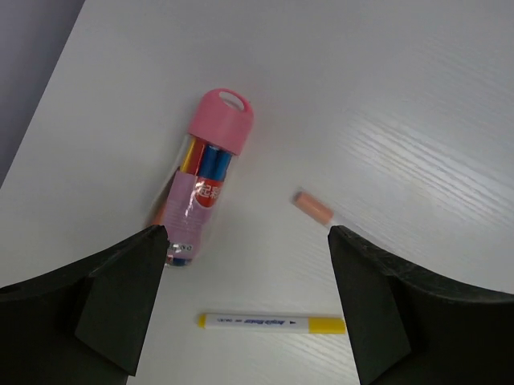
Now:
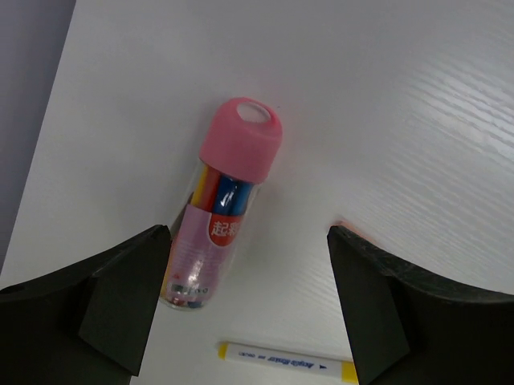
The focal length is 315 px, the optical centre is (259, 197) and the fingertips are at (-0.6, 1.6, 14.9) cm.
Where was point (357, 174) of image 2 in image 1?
[312, 153]
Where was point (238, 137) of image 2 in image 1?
[221, 115]
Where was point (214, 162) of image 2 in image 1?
[201, 134]
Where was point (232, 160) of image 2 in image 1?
[217, 132]
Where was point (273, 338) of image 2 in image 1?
[248, 302]
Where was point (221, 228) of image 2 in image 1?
[205, 189]
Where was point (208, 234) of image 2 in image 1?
[194, 195]
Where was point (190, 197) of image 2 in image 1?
[179, 165]
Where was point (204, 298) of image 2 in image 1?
[188, 256]
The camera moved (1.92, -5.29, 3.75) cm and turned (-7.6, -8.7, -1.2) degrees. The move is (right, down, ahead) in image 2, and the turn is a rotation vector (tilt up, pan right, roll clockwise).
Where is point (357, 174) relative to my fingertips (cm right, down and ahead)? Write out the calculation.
In image 1: (312, 153)
Lens distortion: small
With the camera's turn undone = (312, 153) rotated by (7.6, 8.7, 1.2) degrees = (367, 108)
Parallax in y = 108 - 174 = -66 px
Pixels from centre = 108 - 197 = -89 px
Depth = (focal length * move down - pixels from centre * move ahead) / parallax = (315 * (-5.29) - (-89) * 3.75) / (-66) = (-1666.35 - (-333.75)) / (-66) = -1332.6 / (-66) = 20.2 cm
Right of the camera = (x - centre x) * depth / focal length = (357 - 259) * 20.2 / 315 = 6.3 cm
Down from the camera = (y - centre y) * depth / focal length = (174 - 197) * 20.2 / 315 = -1.5 cm
Offset = (right, down, depth) - fingertips = (6.3, -1.5, 20.2) - (-0.6, 1.6, 14.9) = (6.9, -3.1, 5.3) cm
Between the fingers? no
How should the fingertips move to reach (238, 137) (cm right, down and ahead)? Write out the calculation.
In image 1: (221, 115)
Lens distortion: small
With the camera's turn undone = (221, 115) rotated by (7.6, 8.7, 1.2) degrees = (271, 69)
Parallax in y = 69 - 137 = -68 px
Pixels from centre = 69 - 197 = -128 px
Depth = (focal length * move down - pixels from centre * move ahead) / parallax = (315 * (-5.29) - (-128) * 3.75) / (-68) = (-1666.35 - (-480)) / (-68) = -1186.35 / (-68) = 17.4 cm
Right of the camera = (x - centre x) * depth / focal length = (238 - 259) * 17.4 / 315 = -1.2 cm
Down from the camera = (y - centre y) * depth / focal length = (137 - 197) * 17.4 / 315 = -3.3 cm
Offset = (right, down, depth) - fingertips = (-1.2, -3.3, 17.4) - (-0.6, 1.6, 14.9) = (-0.6, -4.9, 2.5) cm
Between the fingers? no
